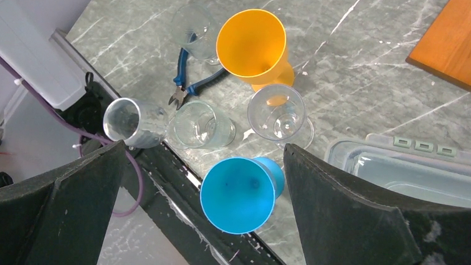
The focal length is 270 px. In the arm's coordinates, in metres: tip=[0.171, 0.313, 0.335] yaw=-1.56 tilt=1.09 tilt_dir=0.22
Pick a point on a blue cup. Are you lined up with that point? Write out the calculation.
Blue cup: at (242, 186)
Where the gripper would land if lowered straight down: (284, 158)
Offset right in the image ≈ -0.052 m
Offset up in the image ≈ -0.041 m
Image right, in the arm's axes = (cos(yaw), sin(yaw)) = (cos(-1.56), sin(-1.56)) = (0.011, -1.000)
Image up, in the arm's axes = (-sin(yaw), cos(yaw)) = (1.000, 0.011)
Move = offset right × image right + offset up × image up = -0.052 × (0.011, -1.000) + (-0.041) × (1.000, 0.011) = (-0.042, 0.052) m
New position = tip + move = (0.171, 0.313) + (-0.042, 0.052) = (0.129, 0.365) m
Distance to move = √((-0.042)² + 0.052²) = 0.067 m
Lined up (within 0.02 m)? 0.067 ≥ 0.02, so no
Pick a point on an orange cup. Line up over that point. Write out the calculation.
Orange cup: at (252, 50)
Where the gripper would land if lowered straight down: (284, 158)
Offset right in the image ≈ -0.024 m
Offset up in the image ≈ 0.150 m
Image right, in the arm's axes = (cos(yaw), sin(yaw)) = (cos(-1.56), sin(-1.56)) = (0.011, -1.000)
Image up, in the arm's axes = (-sin(yaw), cos(yaw)) = (1.000, 0.011)
Move = offset right × image right + offset up × image up = -0.024 × (0.011, -1.000) + 0.150 × (1.000, 0.011) = (0.150, 0.026) m
New position = tip + move = (0.171, 0.313) + (0.150, 0.026) = (0.321, 0.339) m
Distance to move = √(0.150² + 0.026²) = 0.152 m
Lined up before the move (within 0.02 m)? 0.152 ≥ 0.02, so no
